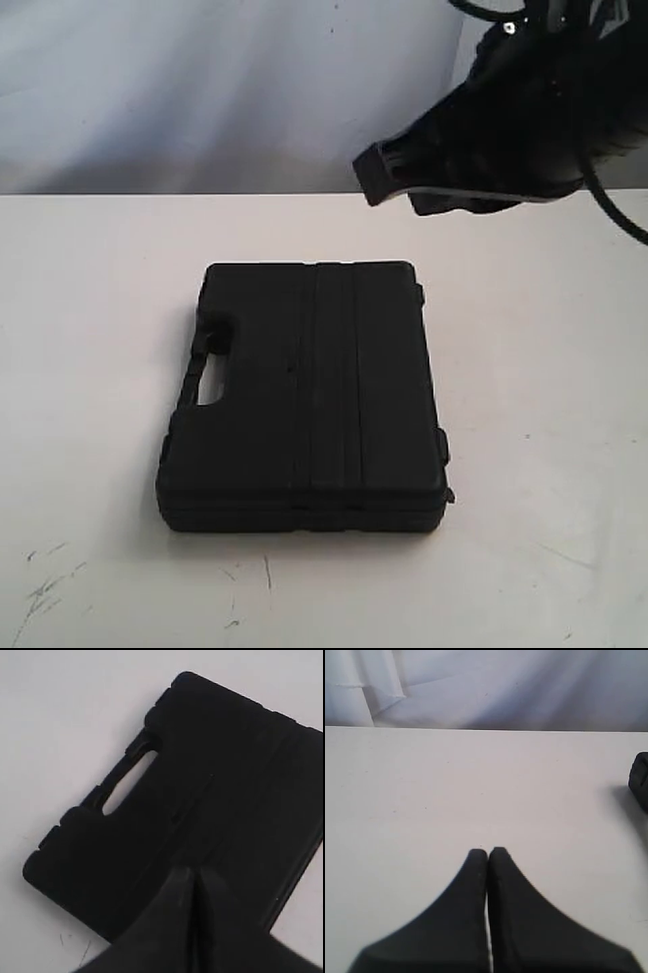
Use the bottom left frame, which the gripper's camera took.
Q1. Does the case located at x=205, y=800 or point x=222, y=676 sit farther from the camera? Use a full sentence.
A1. Between the case located at x=205, y=800 and point x=222, y=676, the greater distance from the camera belongs to point x=222, y=676.

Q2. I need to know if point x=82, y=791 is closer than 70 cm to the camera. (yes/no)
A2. yes

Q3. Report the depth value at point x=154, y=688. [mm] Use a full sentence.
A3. The distance between the lens and point x=154, y=688 is 485 mm.

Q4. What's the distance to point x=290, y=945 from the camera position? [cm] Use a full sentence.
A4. From the lens, point x=290, y=945 is about 36.5 cm away.

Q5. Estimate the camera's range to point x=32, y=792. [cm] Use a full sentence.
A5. Relative to the camera, point x=32, y=792 sits at a depth of 45.8 cm.

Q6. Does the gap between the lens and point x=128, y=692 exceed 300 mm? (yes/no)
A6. yes

